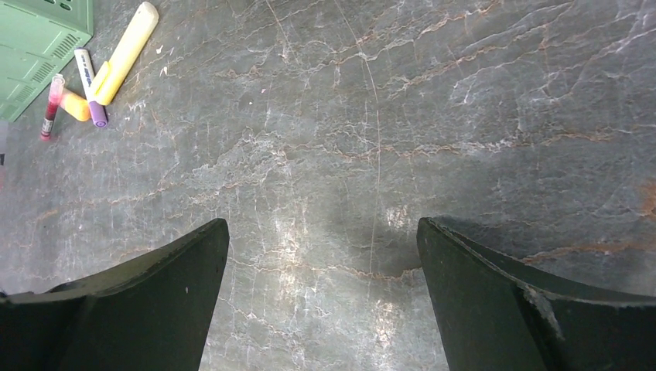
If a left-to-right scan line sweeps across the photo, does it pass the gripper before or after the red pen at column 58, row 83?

After.

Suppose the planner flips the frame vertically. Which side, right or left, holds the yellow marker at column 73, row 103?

Left.

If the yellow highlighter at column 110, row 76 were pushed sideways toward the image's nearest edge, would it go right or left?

Left.

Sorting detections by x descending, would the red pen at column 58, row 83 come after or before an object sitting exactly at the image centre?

After.

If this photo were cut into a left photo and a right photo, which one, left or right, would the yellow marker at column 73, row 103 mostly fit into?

Left.

